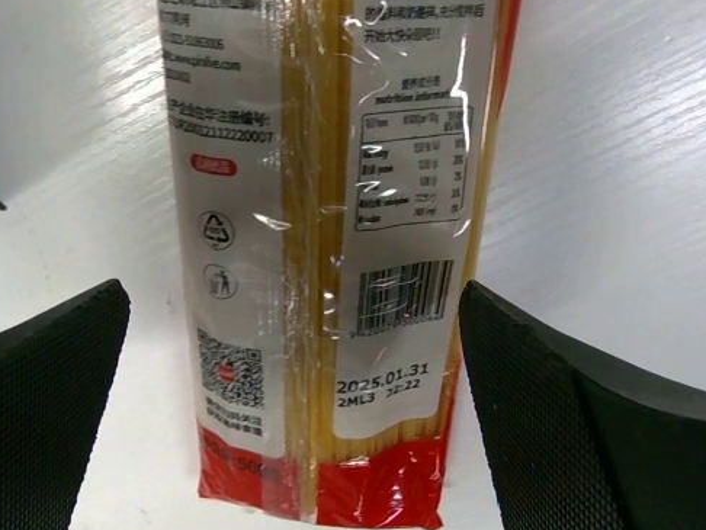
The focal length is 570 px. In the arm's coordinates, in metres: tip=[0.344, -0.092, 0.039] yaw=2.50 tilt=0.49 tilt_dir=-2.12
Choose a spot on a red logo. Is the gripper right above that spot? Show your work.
Red logo: pixel (207, 164)
Spot straight below the gripper: (289, 288)
Gap right in the image ≈ -0.019 m
Gap up in the image ≈ 0.035 m
Image right, in the arm's axes = (cos(yaw), sin(yaw)) = (cos(2.50), sin(2.50)) = (-0.801, 0.598)
Image up, in the arm's axes = (-sin(yaw), cos(yaw)) = (-0.598, -0.801)
Move = gap right × image right + gap up × image up = -0.019 × (-0.801, 0.598) + 0.035 × (-0.598, -0.801) = (-0.006, -0.039) m
Goal = tip + move = (0.344, -0.092) + (-0.006, -0.039) = (0.338, -0.131) m
Length of the move = √((-0.006)² + (-0.039)²) = 0.039 m
Lined up (within 0.02 m)? 0.039 ≥ 0.02, so no
